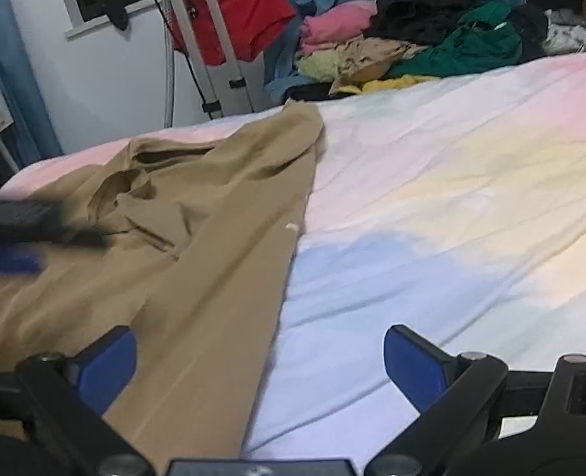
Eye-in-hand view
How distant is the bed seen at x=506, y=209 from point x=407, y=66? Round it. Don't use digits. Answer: Ninety-three centimetres
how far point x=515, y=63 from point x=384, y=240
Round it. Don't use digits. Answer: Ninety-five centimetres
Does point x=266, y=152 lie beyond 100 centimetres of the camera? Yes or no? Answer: No
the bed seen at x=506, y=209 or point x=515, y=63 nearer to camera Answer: The bed seen at x=506, y=209
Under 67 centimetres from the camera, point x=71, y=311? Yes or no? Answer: Yes
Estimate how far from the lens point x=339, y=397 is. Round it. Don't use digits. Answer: Twenty-seven centimetres
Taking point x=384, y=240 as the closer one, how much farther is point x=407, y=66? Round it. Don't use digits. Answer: Eighty centimetres
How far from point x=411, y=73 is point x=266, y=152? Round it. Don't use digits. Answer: Eighty-one centimetres
